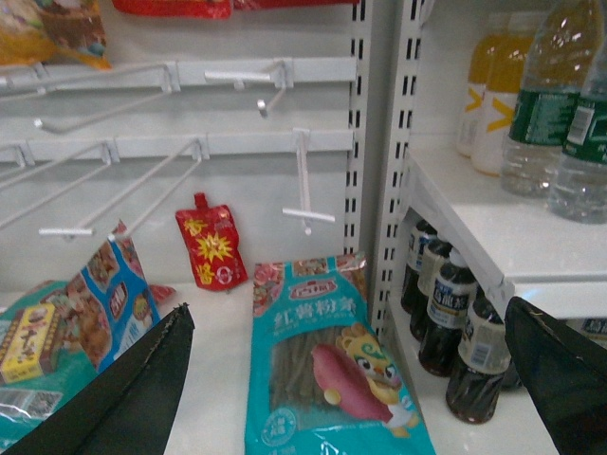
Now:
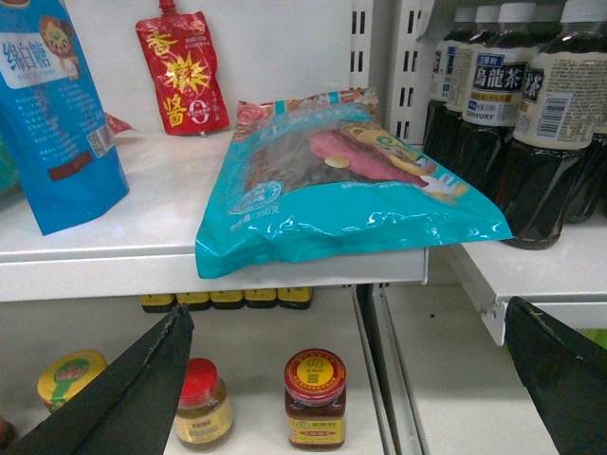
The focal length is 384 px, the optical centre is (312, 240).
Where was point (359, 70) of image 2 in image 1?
[352, 234]
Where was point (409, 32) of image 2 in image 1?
[390, 212]
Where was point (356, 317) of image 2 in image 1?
hidden
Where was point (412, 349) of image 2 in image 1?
out of view
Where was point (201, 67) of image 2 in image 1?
[226, 242]
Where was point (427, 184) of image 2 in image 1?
[391, 416]
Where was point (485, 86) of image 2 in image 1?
[440, 303]
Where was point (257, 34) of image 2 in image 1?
[270, 217]
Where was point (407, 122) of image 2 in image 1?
[390, 270]
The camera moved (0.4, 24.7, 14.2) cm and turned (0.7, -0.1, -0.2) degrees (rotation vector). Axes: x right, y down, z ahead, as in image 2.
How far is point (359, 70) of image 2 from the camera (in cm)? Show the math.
Match in image 1: (352, 234)
Lens distortion: small
With the camera's turn undone = (352, 234) rotated by (-0.7, 0.1, 0.2) degrees = (353, 239)
Shift in y = 239 - 70 = 169 px
Pixels from centre = 239 - 240 = -1 px
Depth = (focal length * move down - pixels from centre * move ahead) / shift = (384 * 24.7 - (-1) * 14.2) / 169 = (9484.8 - (-14.2)) / 169 = 9499 / 169 = 56.2 cm
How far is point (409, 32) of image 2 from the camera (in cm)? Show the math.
Match in image 1: (390, 212)
Lens distortion: small
With the camera's turn undone = (390, 212) rotated by (-0.7, 0.1, 0.2) degrees = (391, 217)
Shift in y = 217 - 32 = 185 px
Pixels from centre = 217 - 240 = -23 px
Depth = (focal length * move down - pixels from centre * move ahead) / shift = (384 * 24.7 - (-23) * 14.2) / 185 = (9484.8 - (-326.6)) / 185 = 9811.4 / 185 = 53.0 cm
